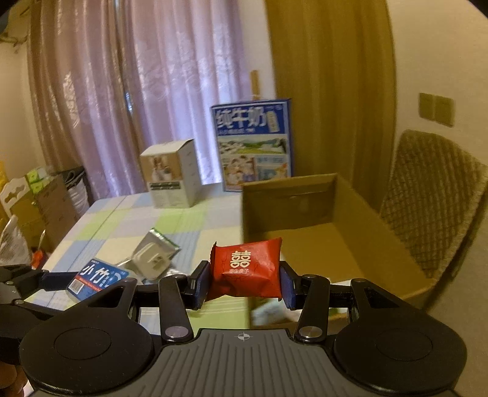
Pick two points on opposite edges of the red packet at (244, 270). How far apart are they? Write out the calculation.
Real size ≈ 3.3 cm
Endpoints: (244, 243), (245, 297)
Size in the image = √((245 − 244)² + (297 − 243)²) = 54 px
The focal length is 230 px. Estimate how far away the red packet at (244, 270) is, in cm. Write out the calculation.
Distance from the camera = focal length × real size / size in the image = 230 × 3.3 / 54 = 14.1 cm
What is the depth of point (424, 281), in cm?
19.2
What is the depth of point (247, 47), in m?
1.126
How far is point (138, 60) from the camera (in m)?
1.170
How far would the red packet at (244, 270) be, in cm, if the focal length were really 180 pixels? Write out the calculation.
Distance from the camera = focal length × real size / size in the image = 180 × 3.3 / 54 = 11.0 cm
